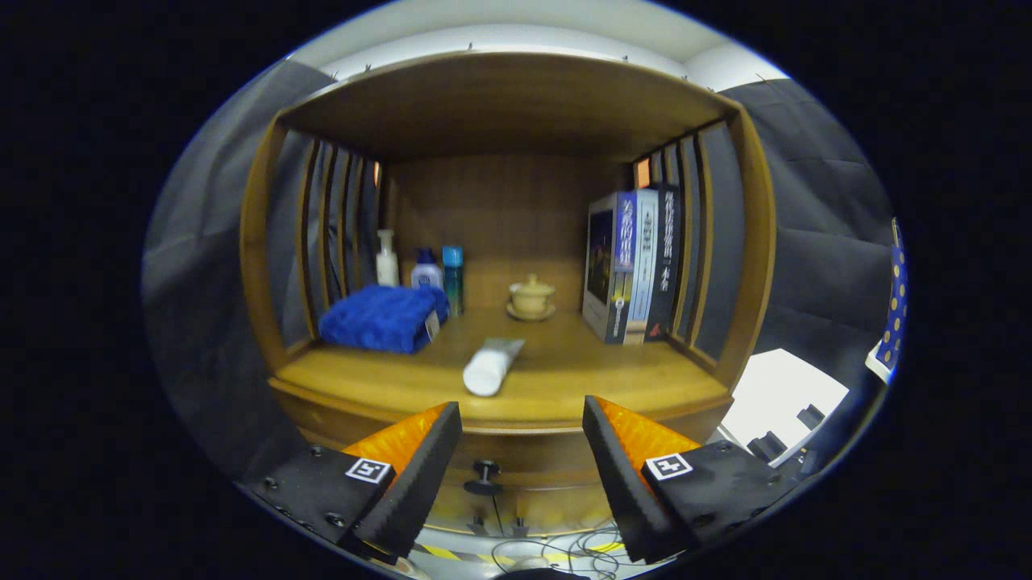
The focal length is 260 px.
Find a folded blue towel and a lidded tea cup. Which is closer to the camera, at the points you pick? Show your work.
Folded blue towel: at (385, 317), depth ≈ 34.3 cm
Lidded tea cup: at (531, 299), depth ≈ 49.4 cm
Compare the depths: 34.3 < 49.4
Answer: folded blue towel
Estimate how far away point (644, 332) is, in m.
0.388
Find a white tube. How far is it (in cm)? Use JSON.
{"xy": [491, 367], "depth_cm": 26.1}
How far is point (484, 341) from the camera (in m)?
0.385
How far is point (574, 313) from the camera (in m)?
0.560
